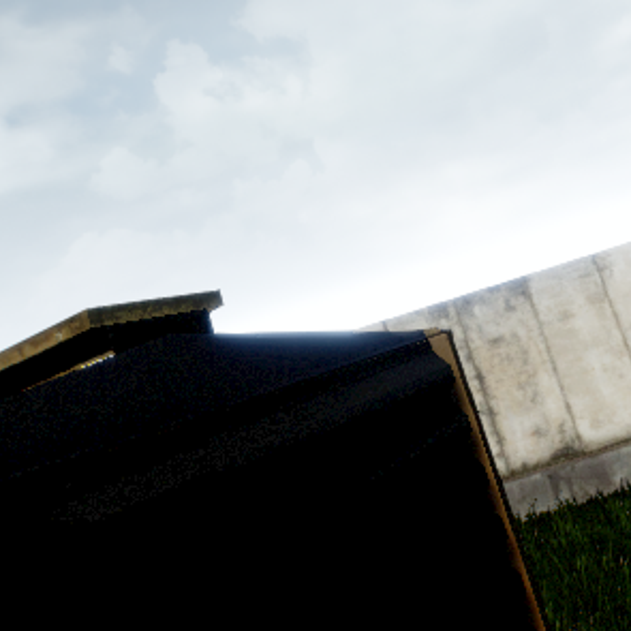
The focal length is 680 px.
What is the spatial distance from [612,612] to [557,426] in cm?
385

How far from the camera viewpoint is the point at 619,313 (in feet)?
36.0

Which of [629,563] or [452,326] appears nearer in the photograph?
[629,563]

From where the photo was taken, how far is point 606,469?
11.2 metres

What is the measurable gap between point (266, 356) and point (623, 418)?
9.98 meters

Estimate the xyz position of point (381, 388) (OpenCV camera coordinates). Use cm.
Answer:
(30, 29, 307)

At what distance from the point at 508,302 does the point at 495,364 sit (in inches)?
40.7

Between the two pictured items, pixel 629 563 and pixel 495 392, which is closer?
pixel 629 563

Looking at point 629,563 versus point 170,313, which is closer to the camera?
point 170,313

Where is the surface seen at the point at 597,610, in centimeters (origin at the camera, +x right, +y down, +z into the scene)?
(307, 308, 786)

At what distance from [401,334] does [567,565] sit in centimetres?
746

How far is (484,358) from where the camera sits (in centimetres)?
1148

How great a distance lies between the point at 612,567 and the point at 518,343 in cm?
353

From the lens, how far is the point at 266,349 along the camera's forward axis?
8.90 ft

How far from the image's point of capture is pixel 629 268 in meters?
10.9

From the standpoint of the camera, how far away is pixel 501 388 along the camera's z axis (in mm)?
11462

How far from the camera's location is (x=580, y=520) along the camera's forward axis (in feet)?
32.8

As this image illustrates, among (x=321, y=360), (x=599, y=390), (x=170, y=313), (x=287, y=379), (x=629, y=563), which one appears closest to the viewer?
(x=170, y=313)

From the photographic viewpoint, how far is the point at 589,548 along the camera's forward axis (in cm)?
952

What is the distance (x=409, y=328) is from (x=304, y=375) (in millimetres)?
8999

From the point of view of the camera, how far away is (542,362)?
11295 millimetres

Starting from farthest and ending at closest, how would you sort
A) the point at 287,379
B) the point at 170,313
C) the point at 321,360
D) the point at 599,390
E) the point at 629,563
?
the point at 599,390
the point at 629,563
the point at 321,360
the point at 287,379
the point at 170,313

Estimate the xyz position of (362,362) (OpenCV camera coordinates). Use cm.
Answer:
(22, 19, 314)
